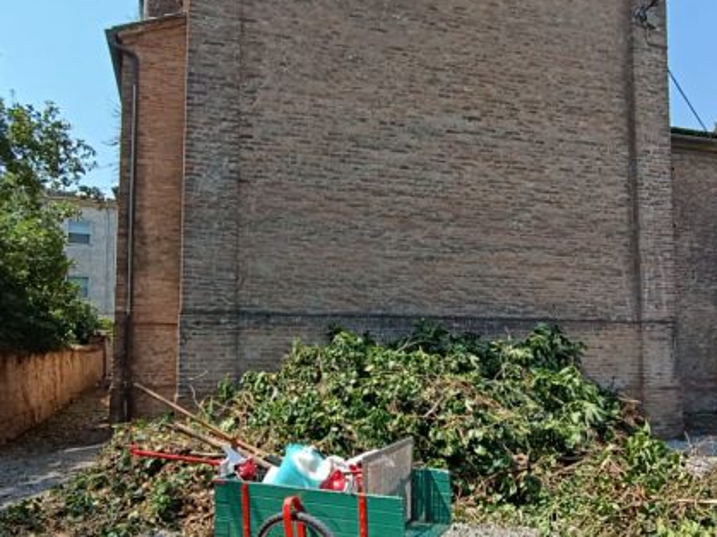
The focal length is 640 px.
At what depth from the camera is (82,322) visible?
20.7 metres

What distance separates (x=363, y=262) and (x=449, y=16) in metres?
4.68

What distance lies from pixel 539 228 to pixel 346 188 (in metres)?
3.58

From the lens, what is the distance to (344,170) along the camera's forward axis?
34.8ft

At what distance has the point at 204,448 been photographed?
6731 mm

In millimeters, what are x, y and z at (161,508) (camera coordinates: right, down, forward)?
(-1955, 2412, 6221)

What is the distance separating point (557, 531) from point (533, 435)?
5.45ft

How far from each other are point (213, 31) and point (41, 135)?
426 centimetres

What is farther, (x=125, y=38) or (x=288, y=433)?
(x=125, y=38)

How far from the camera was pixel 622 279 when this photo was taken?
1166 centimetres

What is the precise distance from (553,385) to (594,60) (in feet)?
22.8

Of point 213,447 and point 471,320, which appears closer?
point 213,447

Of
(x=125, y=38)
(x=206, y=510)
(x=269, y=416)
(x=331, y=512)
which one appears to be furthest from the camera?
(x=125, y=38)

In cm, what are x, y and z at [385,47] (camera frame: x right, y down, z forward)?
(49, -368, 1115)

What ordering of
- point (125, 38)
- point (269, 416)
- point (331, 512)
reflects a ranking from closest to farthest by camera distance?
1. point (331, 512)
2. point (269, 416)
3. point (125, 38)

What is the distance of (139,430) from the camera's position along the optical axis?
26.0ft

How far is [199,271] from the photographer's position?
970cm

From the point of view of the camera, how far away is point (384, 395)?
7.29 m

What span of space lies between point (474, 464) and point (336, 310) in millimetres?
4071

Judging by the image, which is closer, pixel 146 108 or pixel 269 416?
pixel 269 416

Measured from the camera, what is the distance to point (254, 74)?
34.4 ft

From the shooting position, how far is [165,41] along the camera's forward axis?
40.2 ft

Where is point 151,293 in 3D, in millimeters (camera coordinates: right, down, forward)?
(-3587, 477, 11248)
